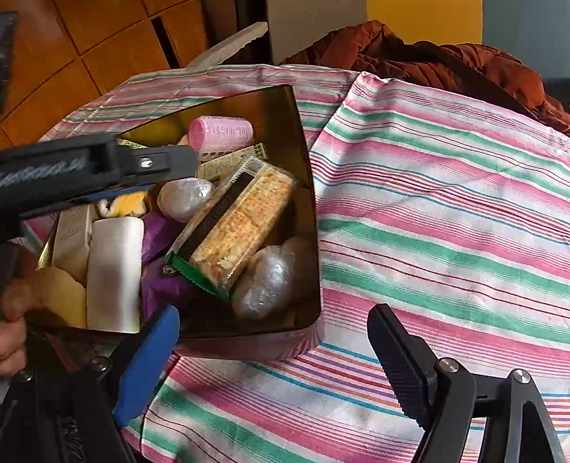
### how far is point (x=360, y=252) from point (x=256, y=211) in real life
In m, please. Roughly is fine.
about 0.08 metres

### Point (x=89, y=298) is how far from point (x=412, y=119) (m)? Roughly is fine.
about 0.39 metres

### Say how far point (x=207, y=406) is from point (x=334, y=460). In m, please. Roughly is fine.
about 0.09 metres

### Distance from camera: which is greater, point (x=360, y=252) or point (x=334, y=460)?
point (x=360, y=252)

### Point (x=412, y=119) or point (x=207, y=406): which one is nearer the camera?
point (x=207, y=406)

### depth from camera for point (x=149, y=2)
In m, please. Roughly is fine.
about 0.81 metres

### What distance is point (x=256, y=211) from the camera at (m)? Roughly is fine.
about 0.19 metres

